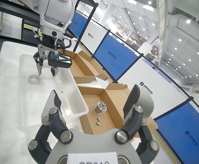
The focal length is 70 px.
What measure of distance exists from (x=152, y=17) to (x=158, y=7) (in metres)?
0.888

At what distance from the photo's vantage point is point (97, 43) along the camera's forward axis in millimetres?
3481

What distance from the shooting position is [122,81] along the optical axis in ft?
7.550

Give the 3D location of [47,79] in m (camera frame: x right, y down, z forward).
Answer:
(-0.249, -0.005, 0.363)

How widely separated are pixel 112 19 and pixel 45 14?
6808mm

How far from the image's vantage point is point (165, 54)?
16.798 ft

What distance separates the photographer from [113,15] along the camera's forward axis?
17.012 feet

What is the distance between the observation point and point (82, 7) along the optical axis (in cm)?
433.1

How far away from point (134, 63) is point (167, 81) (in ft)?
2.968

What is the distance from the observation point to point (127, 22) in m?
5.126

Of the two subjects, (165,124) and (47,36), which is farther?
(165,124)

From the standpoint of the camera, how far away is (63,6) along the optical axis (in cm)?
20.3

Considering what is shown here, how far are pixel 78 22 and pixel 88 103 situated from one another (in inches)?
187.25

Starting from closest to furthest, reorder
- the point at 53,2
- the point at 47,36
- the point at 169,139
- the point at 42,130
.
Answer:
the point at 42,130 < the point at 53,2 < the point at 47,36 < the point at 169,139

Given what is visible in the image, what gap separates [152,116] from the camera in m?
1.671

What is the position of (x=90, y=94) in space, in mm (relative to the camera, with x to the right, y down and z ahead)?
(-45, 89, 468)

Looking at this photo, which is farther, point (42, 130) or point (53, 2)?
point (53, 2)
